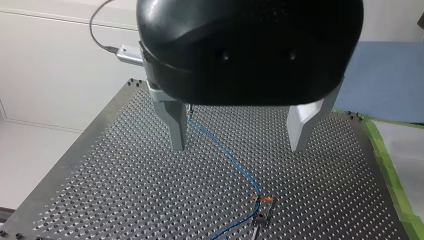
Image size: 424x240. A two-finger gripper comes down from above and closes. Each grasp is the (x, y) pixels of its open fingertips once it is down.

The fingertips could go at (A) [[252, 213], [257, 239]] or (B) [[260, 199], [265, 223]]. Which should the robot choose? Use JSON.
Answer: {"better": "B", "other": "finger_hits_object"}

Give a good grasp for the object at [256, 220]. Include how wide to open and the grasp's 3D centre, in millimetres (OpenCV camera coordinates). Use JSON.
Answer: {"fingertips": [[243, 207], [283, 217]], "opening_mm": 62, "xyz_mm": [74, 128, 471]}

